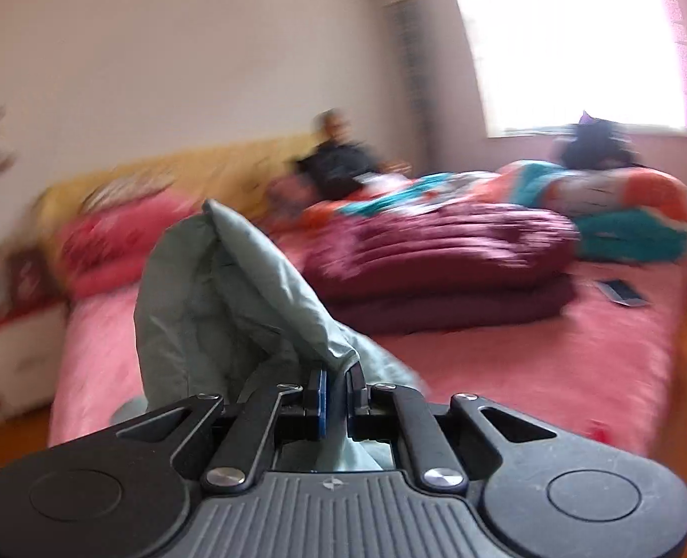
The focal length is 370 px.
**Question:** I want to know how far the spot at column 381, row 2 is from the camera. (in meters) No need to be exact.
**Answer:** 2.4

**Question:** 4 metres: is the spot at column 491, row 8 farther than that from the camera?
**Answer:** no

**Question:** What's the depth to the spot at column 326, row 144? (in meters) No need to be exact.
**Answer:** 1.9

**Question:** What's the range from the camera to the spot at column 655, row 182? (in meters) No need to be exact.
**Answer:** 0.6

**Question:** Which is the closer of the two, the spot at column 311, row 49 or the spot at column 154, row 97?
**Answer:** spot at column 154, row 97

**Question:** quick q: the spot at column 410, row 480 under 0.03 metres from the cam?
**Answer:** no

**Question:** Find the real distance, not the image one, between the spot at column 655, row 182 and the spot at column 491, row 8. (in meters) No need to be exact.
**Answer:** 2.2

